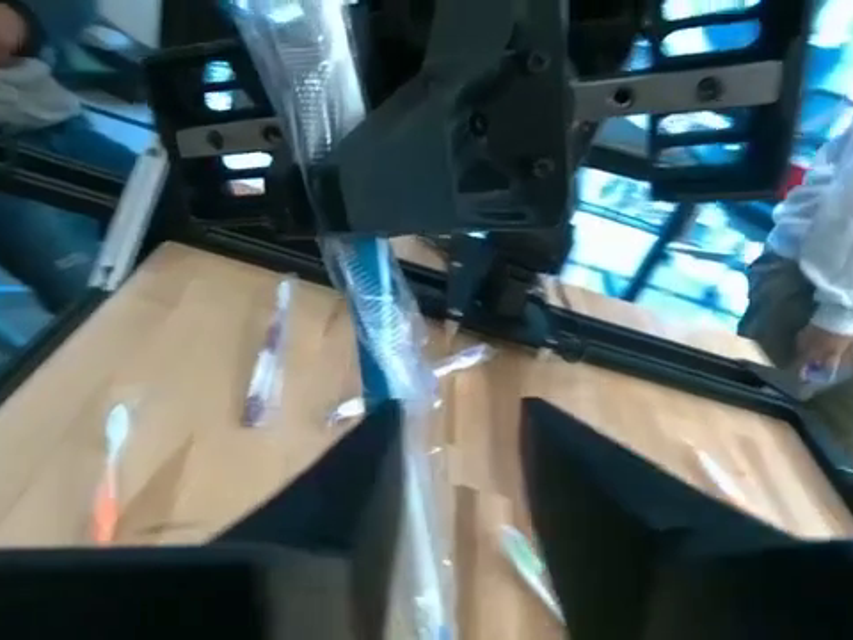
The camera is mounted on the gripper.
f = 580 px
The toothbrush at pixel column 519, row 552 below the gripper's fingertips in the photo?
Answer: yes
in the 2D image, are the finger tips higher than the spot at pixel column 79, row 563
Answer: yes
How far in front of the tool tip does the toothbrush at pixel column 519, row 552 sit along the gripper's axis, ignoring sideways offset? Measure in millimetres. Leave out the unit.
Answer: 223
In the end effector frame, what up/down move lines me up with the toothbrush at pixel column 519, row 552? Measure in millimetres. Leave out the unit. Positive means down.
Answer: +237
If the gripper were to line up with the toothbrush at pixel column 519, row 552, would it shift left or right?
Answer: right
